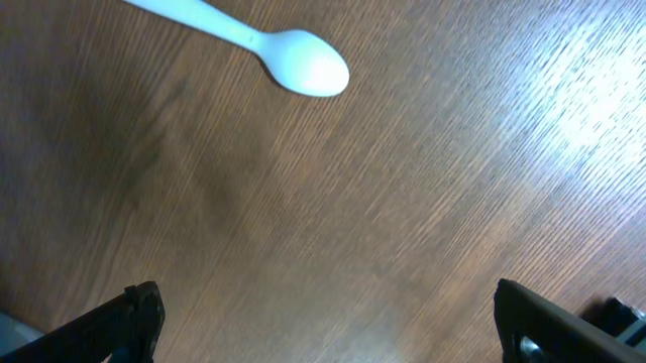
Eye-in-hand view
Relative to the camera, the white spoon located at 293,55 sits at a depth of 18.8cm.
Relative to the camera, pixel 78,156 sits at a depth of 23.5cm.
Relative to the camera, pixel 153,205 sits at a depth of 23.9cm.
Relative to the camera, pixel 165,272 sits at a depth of 25.5cm.
